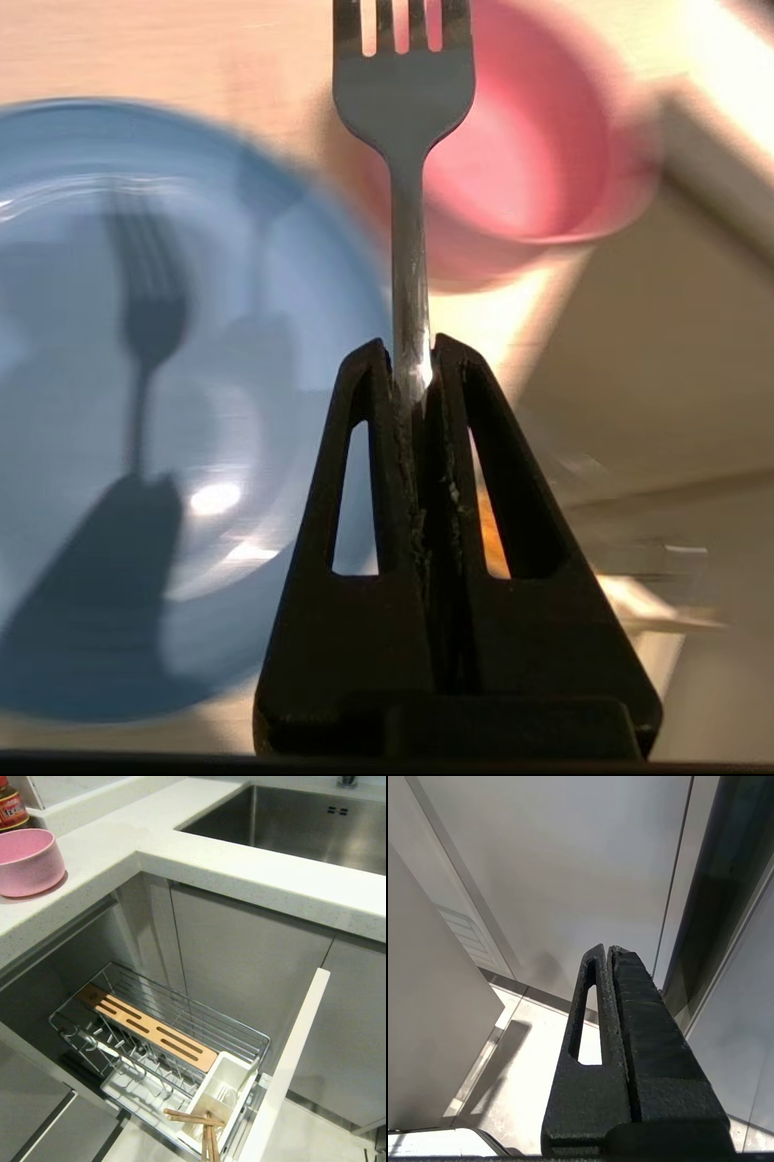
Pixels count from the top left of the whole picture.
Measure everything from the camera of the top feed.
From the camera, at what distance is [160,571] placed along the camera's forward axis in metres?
0.217

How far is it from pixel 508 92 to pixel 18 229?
0.221 metres

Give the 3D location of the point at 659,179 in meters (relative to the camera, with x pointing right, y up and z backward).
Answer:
(0.167, 0.128, -0.444)

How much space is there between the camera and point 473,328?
0.976ft

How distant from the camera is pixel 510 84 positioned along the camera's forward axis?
1.061 ft

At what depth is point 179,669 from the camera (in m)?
0.206

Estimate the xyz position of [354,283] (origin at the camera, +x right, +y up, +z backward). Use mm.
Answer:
(-12, 38, -255)

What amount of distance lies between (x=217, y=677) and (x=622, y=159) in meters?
0.246

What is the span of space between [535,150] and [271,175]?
0.446 ft

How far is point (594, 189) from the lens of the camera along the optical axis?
11.70 inches

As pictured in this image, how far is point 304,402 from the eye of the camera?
25.0 centimetres

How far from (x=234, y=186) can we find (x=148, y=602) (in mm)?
147

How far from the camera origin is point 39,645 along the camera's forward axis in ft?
0.653

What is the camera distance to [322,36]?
12.55 inches

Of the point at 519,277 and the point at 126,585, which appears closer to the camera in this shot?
the point at 126,585

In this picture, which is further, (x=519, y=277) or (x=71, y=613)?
(x=519, y=277)

